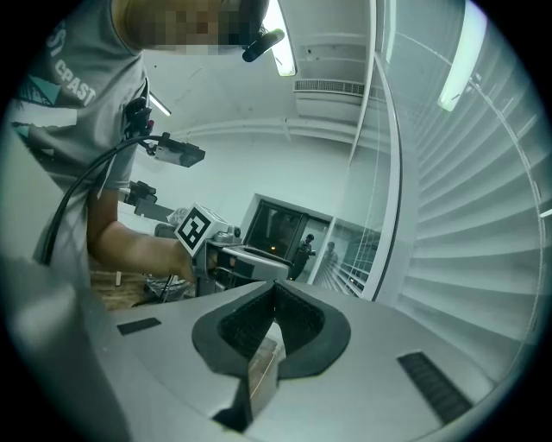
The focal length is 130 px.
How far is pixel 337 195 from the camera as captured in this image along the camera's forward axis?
1.695 meters

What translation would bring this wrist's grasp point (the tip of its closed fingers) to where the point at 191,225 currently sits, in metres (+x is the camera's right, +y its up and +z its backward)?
(-0.126, 0.038, -0.076)

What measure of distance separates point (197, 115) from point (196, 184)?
1.827 meters

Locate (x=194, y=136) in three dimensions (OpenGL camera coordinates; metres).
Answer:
(-2.193, 2.126, -2.853)

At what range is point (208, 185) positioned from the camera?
248.7cm

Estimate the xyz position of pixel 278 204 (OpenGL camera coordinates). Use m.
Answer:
(0.031, 0.193, -2.100)

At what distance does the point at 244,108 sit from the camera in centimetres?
211.0

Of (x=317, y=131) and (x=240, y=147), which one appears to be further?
(x=240, y=147)

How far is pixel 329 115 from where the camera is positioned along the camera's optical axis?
57.68 inches

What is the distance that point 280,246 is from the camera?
204.3 cm

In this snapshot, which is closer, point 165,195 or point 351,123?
point 351,123

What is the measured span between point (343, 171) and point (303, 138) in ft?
3.091

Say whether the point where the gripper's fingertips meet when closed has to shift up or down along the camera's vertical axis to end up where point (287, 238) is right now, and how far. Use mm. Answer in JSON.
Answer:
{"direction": "down", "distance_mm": 304}

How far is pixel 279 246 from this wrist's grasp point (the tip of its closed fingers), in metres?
1.990

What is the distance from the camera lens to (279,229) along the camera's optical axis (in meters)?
2.094

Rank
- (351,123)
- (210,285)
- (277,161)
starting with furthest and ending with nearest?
(277,161) > (351,123) > (210,285)

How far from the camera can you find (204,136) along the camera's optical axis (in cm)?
293.9

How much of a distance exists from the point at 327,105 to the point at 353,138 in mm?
554

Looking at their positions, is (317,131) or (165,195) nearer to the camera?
(317,131)

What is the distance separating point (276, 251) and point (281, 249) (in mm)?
91

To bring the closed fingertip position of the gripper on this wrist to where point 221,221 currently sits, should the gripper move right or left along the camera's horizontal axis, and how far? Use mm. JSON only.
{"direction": "left", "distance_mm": 78}

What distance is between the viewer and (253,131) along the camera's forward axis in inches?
80.86

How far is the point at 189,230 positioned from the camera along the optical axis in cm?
17.9

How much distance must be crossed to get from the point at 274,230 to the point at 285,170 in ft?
3.230

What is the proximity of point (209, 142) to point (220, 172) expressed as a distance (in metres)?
1.169

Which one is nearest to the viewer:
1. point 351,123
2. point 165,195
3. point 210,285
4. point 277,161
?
point 210,285

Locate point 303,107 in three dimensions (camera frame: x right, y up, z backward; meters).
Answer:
(0.382, 1.540, -1.519)
